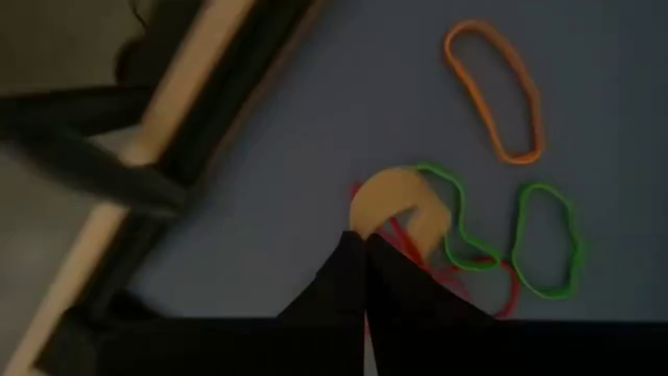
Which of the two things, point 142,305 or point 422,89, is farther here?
point 142,305

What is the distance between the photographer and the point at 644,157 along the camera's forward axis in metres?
0.177

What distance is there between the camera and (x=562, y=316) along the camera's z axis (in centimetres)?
21.0

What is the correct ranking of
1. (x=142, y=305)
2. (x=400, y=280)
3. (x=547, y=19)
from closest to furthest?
1. (x=400, y=280)
2. (x=547, y=19)
3. (x=142, y=305)

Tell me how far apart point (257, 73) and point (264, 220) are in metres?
0.086

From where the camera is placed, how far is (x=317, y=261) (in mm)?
213

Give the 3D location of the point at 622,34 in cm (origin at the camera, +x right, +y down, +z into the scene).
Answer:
(13.8, -7.5, 16.1)

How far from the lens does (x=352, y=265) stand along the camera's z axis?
0.080m

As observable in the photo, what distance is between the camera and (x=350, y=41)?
172mm

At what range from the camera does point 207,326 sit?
35 millimetres

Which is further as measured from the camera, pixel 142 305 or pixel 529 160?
pixel 142 305

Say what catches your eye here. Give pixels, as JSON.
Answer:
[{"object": "red rubber band", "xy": [458, 281]}]

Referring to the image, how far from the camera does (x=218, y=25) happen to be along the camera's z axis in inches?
6.48

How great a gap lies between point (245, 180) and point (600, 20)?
0.199 metres

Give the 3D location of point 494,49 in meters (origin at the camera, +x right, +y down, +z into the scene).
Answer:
(0.079, -0.071, 0.167)

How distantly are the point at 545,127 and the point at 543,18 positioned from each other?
0.176 feet

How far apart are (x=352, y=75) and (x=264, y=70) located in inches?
1.81

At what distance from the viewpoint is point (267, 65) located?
17.6cm
